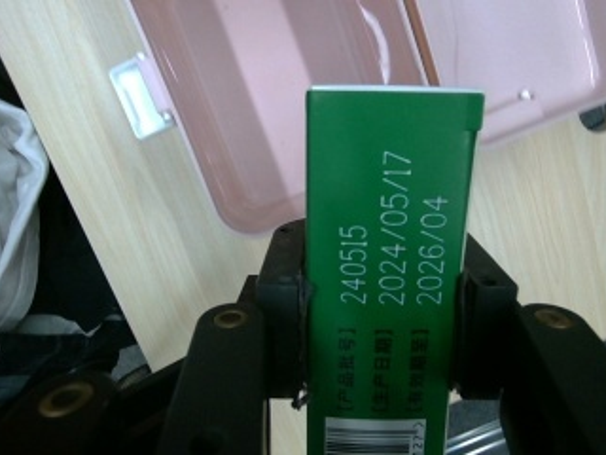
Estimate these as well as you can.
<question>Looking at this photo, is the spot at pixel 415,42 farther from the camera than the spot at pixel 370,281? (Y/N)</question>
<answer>Y.</answer>
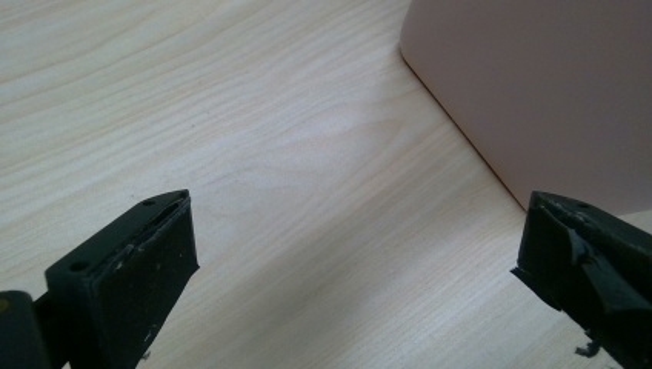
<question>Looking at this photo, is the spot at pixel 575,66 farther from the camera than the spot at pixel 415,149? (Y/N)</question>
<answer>N.</answer>
